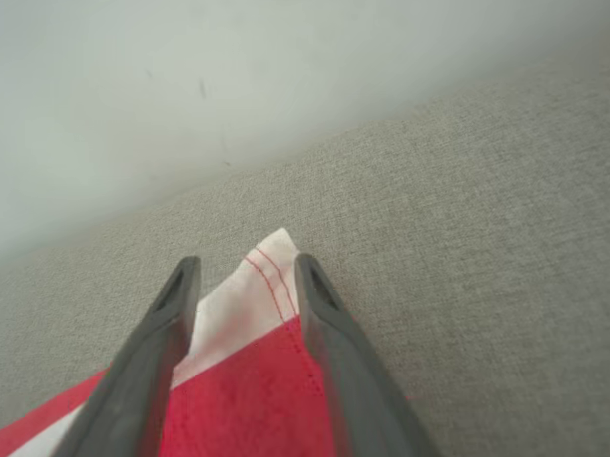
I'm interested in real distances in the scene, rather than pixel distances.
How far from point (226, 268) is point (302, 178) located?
6.5 centimetres

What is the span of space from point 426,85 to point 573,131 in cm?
20.1

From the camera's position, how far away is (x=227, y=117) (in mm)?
326

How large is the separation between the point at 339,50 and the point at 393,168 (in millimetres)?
175

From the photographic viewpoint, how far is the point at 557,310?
0.10 meters

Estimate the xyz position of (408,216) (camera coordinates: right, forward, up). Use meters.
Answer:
(0.043, 0.144, 0.005)

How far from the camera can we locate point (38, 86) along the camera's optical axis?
27.9cm

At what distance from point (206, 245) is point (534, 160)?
0.16 meters

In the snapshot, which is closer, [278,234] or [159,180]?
[278,234]

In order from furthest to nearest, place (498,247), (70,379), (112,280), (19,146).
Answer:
1. (19,146)
2. (112,280)
3. (70,379)
4. (498,247)

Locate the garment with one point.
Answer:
[245,404]

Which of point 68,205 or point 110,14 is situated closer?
point 110,14

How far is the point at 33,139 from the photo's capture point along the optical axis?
31.9 centimetres

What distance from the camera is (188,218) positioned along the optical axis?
0.689 feet

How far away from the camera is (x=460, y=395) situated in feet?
0.32

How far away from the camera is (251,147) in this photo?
355 mm

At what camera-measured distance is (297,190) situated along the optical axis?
180 millimetres

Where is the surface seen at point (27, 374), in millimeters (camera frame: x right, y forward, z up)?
(-176, 175, -92)
